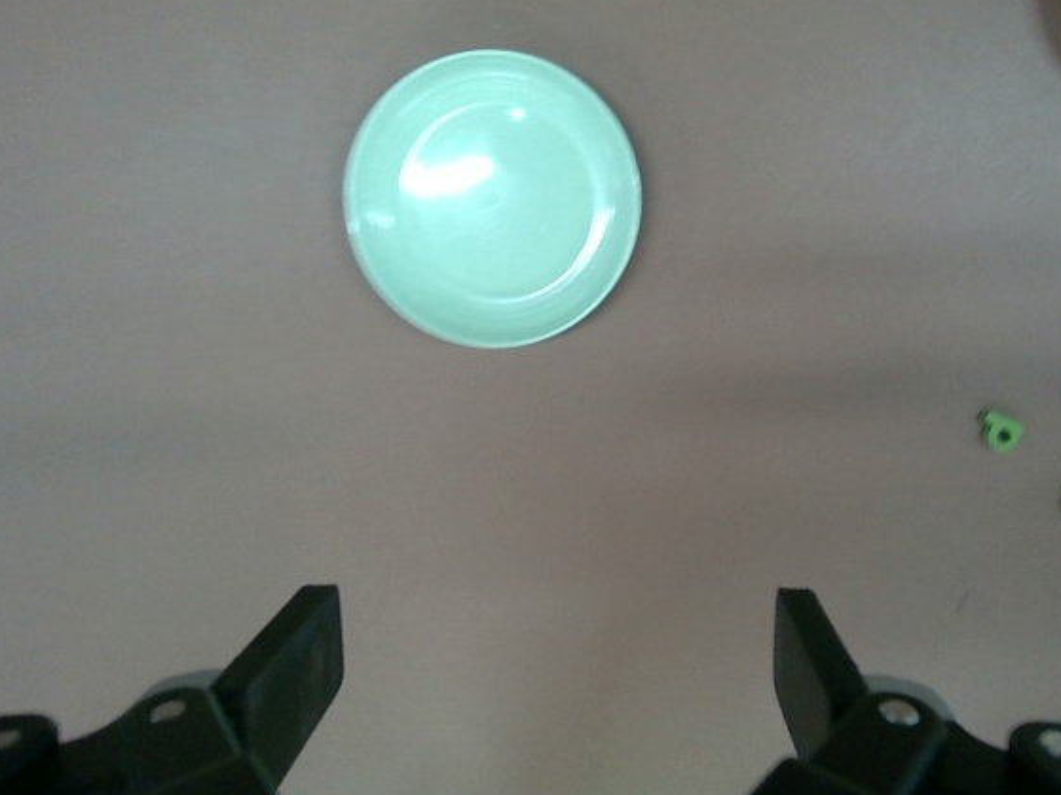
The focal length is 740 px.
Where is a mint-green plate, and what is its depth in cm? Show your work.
Pixel: (494, 177)
Opposite edges: (344, 199), (640, 199)
Apparent span = 640 − 344 = 296 px
Real span ≈ 20.1 cm
Depth = focal length × real span / apparent span = 740 × 20.1 / 296 = 50.3 cm
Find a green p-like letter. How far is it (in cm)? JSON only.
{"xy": [1001, 429], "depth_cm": 56.3}
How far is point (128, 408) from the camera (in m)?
0.548
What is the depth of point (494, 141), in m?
0.511
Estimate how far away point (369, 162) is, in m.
0.501
